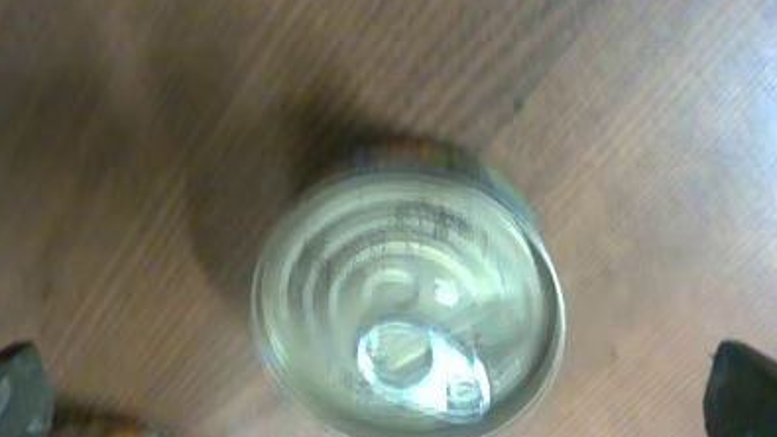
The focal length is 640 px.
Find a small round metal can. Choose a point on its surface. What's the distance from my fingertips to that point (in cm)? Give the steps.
Where the fingertips would meet: at (380, 375), depth ≈ 9.5 cm
Small round metal can: at (408, 294), depth ≈ 15.3 cm
Ahead = object depth - fingertip depth = 15.3 - 9.5 = 5.8 cm
Right of the fingertips ≈ 0.7 cm
Down from the fingertips ≈ 0.2 cm
Total distance = √(ahead² + right² + down²) = √(5.8² + 0.7² + 0.2²) = 5.8 cm
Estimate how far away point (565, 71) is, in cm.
16.6
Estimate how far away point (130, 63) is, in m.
0.178
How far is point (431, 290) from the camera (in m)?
0.153
